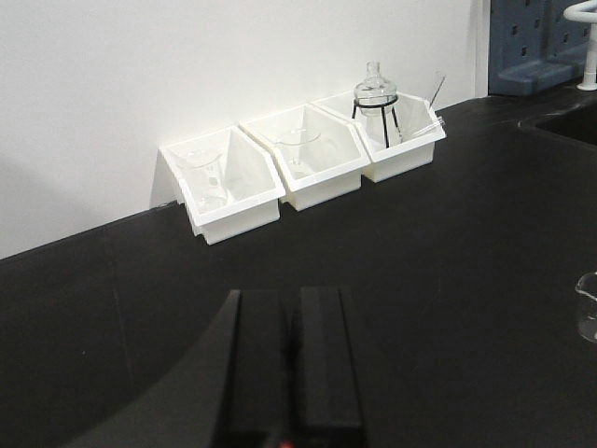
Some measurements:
- Say the depth of the surface at (x=278, y=219). No need to be exact.
- approximately 30 inches
- Say the depth of the surface at (x=484, y=361). No need to be exact.
- approximately 18 inches
- Say the depth of the surface at (x=533, y=76). No need to be exact.
- approximately 41 inches
- Say the depth of the surface at (x=102, y=203). No need to be exact.
- approximately 33 inches
- Say the depth of the surface at (x=499, y=184). No need to be exact.
- approximately 30 inches
- Say the depth of the surface at (x=123, y=19). No need to be exact.
- approximately 30 inches
- Let me know the depth of the surface at (x=486, y=51). No need to be exact.
- approximately 42 inches
- Work out how far the surface at (x=484, y=361) is from the surface at (x=499, y=184). No need to be exact.
- approximately 15 inches
